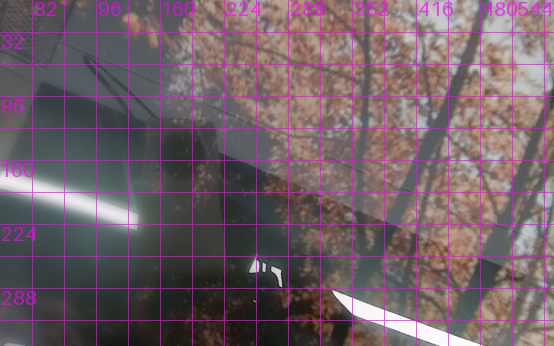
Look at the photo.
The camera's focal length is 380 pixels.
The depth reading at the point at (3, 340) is 86 mm.
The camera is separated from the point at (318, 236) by 103 mm.
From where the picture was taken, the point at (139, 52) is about 90 mm away.
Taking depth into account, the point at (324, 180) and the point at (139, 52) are 55 mm apart.
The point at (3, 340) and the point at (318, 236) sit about 84 mm from each other.
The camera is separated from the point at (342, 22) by 102 mm.
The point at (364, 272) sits 106 mm from the camera.
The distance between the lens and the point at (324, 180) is 102 mm.
